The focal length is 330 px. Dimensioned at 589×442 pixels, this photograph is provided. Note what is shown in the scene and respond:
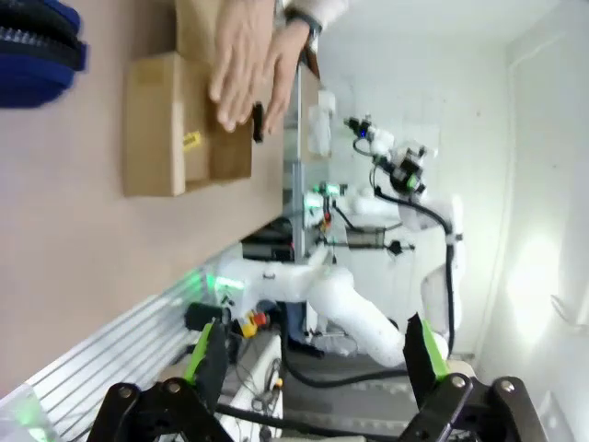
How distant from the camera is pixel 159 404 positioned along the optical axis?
8.4cm

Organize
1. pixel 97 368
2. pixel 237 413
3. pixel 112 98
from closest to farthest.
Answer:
pixel 112 98, pixel 97 368, pixel 237 413

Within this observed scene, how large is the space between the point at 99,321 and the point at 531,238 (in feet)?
10.343

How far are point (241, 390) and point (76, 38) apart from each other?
38.56 inches

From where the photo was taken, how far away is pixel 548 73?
74.48 inches

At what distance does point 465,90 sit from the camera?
2.851 metres

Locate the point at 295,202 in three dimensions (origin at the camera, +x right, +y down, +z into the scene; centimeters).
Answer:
(0.7, -13.8, 191.4)

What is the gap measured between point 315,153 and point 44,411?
6.140ft

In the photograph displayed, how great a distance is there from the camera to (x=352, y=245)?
2604mm

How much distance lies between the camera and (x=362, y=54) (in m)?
3.024

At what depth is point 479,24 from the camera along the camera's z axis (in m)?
2.238

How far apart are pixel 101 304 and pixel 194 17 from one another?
0.402 m

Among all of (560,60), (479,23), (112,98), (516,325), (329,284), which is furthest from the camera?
(516,325)

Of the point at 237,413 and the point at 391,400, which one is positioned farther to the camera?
the point at 391,400

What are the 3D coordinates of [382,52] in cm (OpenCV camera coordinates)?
(88.3, -174.1, 296.8)

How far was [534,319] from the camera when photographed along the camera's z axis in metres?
2.214

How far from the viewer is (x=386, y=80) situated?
10.022 feet

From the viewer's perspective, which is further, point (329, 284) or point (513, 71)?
point (513, 71)

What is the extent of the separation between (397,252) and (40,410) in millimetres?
2343

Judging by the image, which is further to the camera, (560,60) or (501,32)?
(501,32)

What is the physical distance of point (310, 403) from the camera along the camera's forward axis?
3032mm

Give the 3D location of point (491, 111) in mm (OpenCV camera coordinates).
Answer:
(1995, -1154, 2826)

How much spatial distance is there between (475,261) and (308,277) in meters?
3.086
